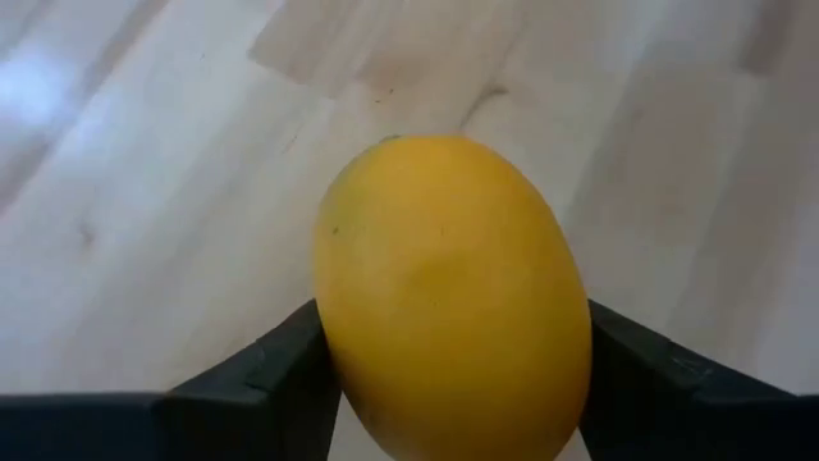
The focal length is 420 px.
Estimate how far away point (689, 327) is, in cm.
13.0
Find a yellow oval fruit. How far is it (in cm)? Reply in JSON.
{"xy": [453, 307], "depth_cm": 7.1}
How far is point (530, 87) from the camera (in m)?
0.15
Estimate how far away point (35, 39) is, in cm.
16.5
